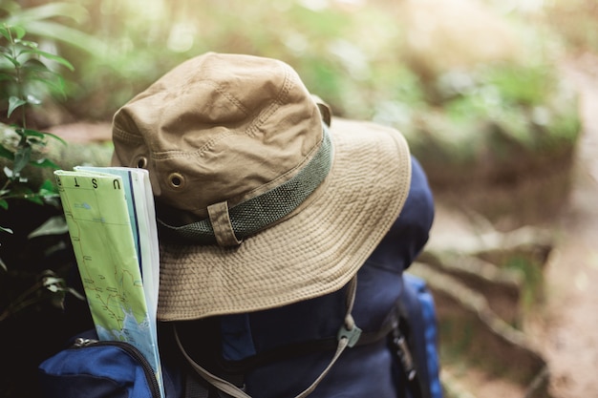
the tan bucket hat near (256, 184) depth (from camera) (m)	0.725
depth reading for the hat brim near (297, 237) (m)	0.738
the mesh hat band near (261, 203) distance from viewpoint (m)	0.727
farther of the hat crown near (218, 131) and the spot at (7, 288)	spot at (7, 288)
